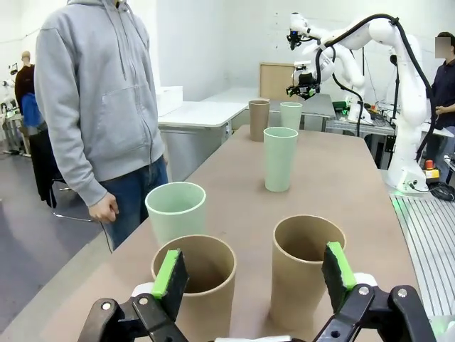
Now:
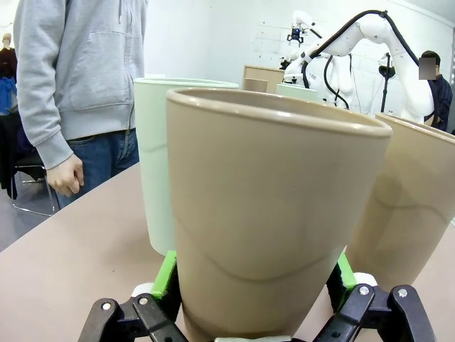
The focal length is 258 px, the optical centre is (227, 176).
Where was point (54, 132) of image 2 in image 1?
[89, 180]
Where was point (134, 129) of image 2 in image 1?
[155, 161]
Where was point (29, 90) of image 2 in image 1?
[63, 153]
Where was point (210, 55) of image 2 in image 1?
[227, 49]
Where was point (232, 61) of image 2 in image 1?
[249, 54]
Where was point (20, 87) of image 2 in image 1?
[55, 151]
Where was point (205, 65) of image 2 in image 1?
[223, 61]
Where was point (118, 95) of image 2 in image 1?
[137, 141]
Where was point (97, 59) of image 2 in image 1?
[113, 117]
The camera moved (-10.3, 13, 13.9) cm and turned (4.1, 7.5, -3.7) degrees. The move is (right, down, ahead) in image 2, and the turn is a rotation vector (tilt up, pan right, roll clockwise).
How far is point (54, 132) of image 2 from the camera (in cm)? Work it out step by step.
In image 1: (89, 180)
Lens distortion: too large to triangulate
Depth: about 48.6 cm
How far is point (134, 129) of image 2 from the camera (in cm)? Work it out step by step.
In image 1: (155, 161)
Lens distortion: too large to triangulate
Depth: about 73.4 cm
